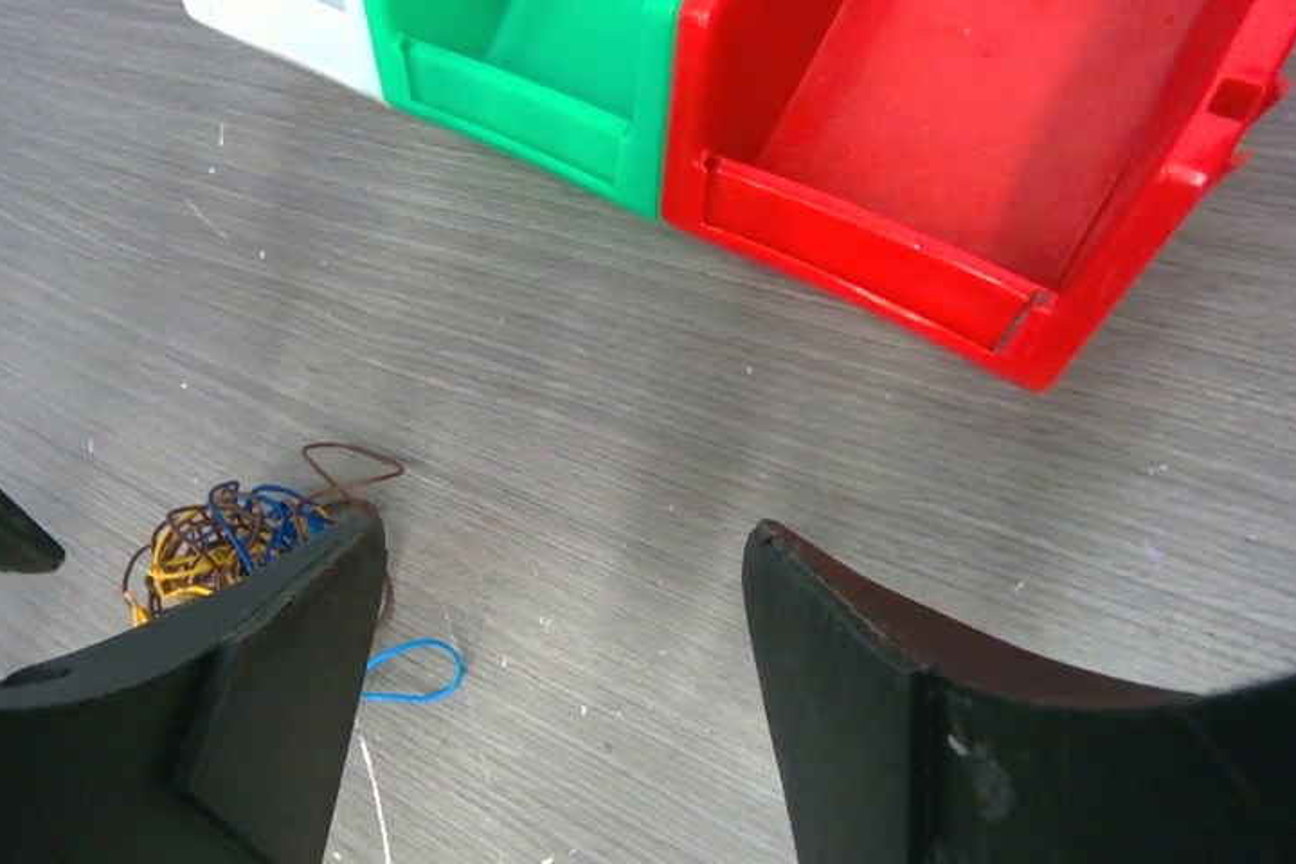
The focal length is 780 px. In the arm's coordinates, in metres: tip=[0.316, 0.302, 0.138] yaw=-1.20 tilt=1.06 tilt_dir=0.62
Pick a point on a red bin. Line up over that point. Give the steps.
Red bin: at (972, 164)
Spot straight below the gripper: (711, 539)
Offset right in the picture ≈ 0.086 m
Offset up in the picture ≈ 0.113 m
Picture right, in the arm's axes = (cos(yaw), sin(yaw)) = (cos(-1.20), sin(-1.20)) = (0.362, -0.932)
Picture up, in the arm's axes = (-sin(yaw), cos(yaw)) = (0.932, 0.362)
Move = offset right * picture right + offset up * picture up = 0.086 * (0.362, -0.932) + 0.113 * (0.932, 0.362) = (0.136, -0.039) m
Goal = tip + move = (0.316, 0.302) + (0.136, -0.039) = (0.452, 0.263) m
Length of the move = sqrt(0.136^2 + (-0.039)^2) = 0.141 m
Lined up already (within 0.02 m)? 0.141 >= 0.02, so no
